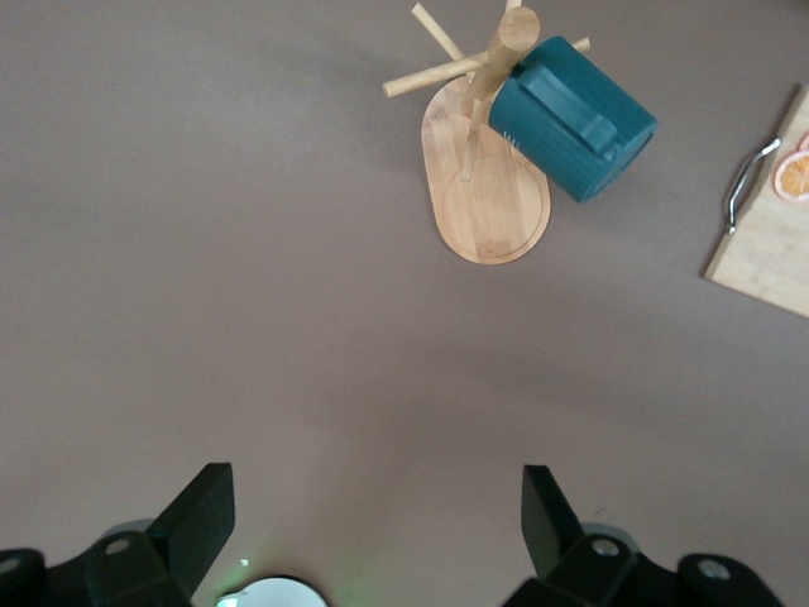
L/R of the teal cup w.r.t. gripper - right
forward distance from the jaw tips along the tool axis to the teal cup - 7.1 inches
